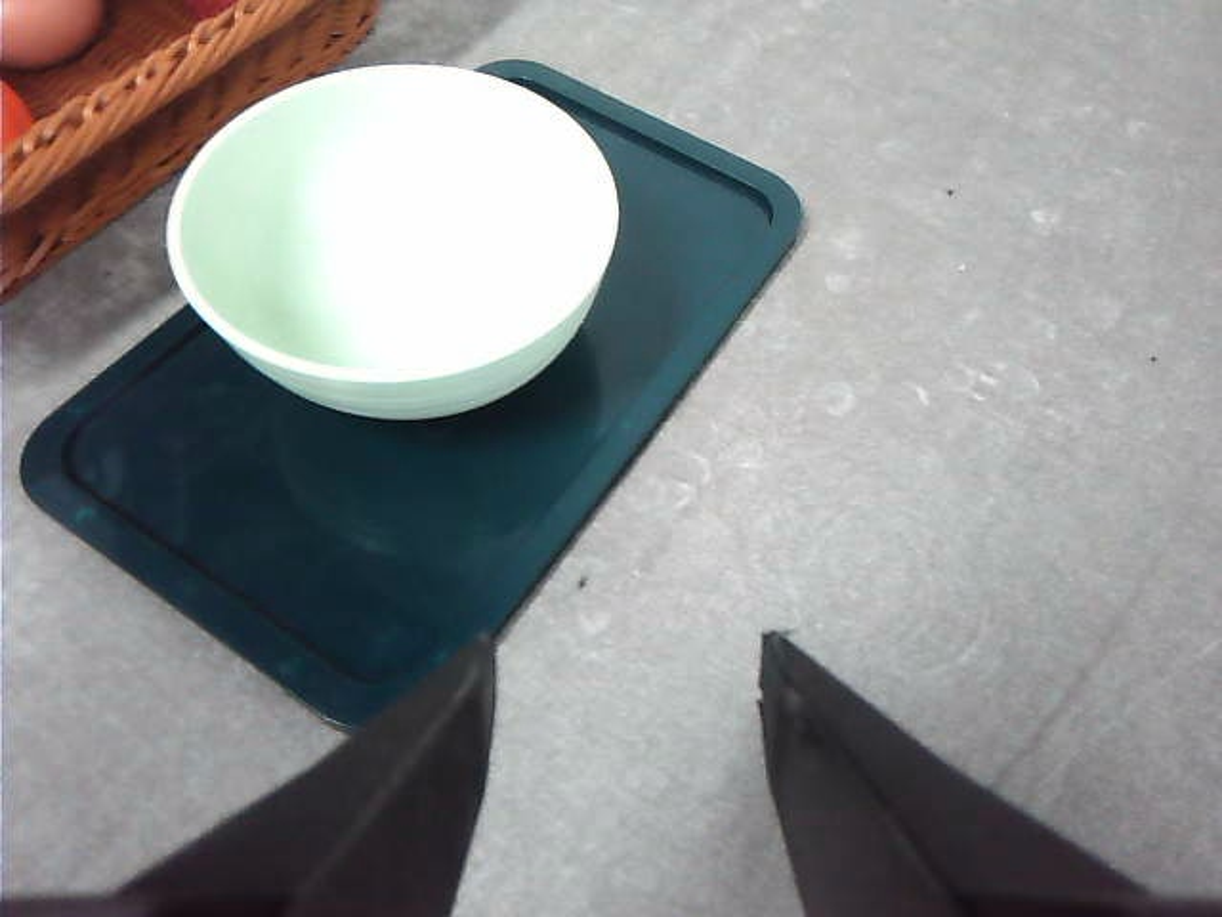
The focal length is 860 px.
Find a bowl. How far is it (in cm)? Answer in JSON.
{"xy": [392, 234], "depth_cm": 31.3}
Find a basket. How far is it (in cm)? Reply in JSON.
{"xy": [125, 113], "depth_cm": 28.0}
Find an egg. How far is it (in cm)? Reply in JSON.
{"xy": [44, 33], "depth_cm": 34.6}
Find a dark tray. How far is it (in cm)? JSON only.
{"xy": [340, 545], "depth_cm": 26.9}
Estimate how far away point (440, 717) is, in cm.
9.7
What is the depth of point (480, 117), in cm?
29.6
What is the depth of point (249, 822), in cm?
7.6
